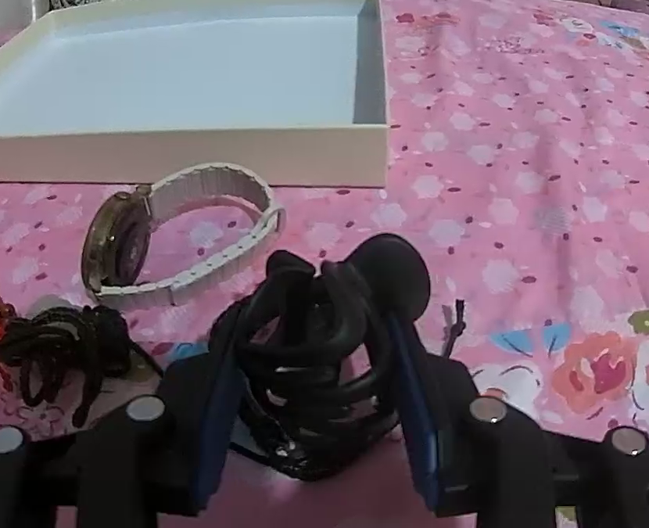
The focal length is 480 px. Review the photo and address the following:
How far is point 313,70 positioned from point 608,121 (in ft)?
0.645

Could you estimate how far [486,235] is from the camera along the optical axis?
196mm

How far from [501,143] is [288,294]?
0.173m

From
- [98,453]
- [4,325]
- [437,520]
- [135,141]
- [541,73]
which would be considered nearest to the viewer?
[98,453]

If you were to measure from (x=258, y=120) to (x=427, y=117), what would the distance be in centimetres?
9.7

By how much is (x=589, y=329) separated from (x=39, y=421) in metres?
0.198

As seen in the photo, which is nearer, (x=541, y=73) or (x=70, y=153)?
(x=70, y=153)

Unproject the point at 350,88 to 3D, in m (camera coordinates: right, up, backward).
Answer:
(0.017, 0.109, -0.287)

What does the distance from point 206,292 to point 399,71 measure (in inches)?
8.17

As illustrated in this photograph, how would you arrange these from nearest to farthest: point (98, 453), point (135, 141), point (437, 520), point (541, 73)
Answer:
point (98, 453) → point (437, 520) → point (135, 141) → point (541, 73)

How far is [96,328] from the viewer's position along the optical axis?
6.04 inches

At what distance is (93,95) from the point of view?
30.4 cm

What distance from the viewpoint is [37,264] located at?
0.194 meters

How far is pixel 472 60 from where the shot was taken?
0.308 meters

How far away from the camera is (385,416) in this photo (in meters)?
0.115

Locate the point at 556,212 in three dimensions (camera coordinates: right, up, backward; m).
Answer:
(0.106, 0.021, -0.202)

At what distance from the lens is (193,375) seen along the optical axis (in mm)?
90

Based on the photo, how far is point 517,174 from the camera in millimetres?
222

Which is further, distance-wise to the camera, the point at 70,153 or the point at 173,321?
the point at 70,153

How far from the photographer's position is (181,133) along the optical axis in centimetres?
20.4

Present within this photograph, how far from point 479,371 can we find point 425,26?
0.301m

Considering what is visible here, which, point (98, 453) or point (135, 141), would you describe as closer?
point (98, 453)

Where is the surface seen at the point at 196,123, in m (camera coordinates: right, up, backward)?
(-0.075, 0.081, -0.268)
